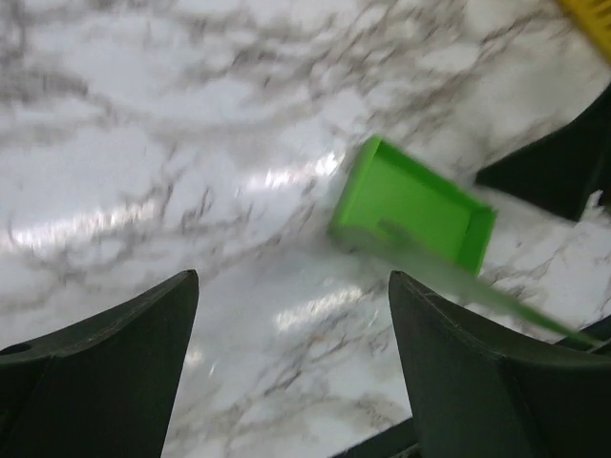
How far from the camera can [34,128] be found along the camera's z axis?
0.224 m

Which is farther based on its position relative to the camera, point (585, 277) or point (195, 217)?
point (585, 277)

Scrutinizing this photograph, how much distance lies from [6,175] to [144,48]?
0.382 ft

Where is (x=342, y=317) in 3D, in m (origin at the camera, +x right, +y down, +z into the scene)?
(0.026, 0.065, 0.289)

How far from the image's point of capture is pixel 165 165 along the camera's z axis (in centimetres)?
24.9

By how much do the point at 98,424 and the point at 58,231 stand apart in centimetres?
18.6

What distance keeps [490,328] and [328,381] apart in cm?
21.8

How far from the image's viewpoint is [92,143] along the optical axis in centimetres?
23.4

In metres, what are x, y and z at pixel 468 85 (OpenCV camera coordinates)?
(0.148, -0.137, 0.342)

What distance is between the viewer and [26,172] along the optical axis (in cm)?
22.1

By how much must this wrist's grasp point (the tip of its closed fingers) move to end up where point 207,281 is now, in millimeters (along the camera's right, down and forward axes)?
(-62, 14, 106)

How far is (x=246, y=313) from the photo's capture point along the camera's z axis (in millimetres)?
264

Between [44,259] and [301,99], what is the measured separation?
0.665ft

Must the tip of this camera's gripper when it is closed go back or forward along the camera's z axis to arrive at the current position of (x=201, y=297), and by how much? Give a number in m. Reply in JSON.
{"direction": "forward", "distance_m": 0.105}

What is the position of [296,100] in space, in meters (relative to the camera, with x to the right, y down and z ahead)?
(-0.009, -0.101, 0.283)

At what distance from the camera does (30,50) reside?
0.224 m

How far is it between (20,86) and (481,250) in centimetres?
34.7

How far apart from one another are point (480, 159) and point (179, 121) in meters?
0.264

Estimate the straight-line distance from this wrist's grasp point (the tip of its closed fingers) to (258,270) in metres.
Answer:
0.123

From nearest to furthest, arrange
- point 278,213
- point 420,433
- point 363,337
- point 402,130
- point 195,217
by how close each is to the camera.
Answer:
point 420,433 → point 195,217 → point 278,213 → point 363,337 → point 402,130

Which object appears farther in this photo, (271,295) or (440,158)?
(440,158)

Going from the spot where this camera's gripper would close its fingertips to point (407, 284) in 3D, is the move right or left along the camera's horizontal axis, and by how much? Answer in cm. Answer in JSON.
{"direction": "right", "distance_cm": 3.9}

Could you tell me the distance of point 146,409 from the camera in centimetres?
10.3

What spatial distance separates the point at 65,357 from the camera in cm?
6.9

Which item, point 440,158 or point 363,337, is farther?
point 440,158

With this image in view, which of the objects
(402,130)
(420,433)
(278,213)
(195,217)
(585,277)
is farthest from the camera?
(585,277)

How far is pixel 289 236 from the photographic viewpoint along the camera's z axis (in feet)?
0.909
